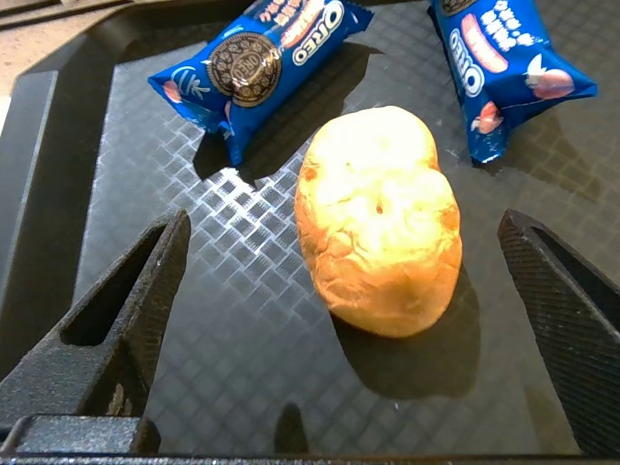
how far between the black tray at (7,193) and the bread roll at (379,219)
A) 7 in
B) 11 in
A) 7 in
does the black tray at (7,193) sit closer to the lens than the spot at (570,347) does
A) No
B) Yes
A) No
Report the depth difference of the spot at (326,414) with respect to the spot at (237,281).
-1 in.
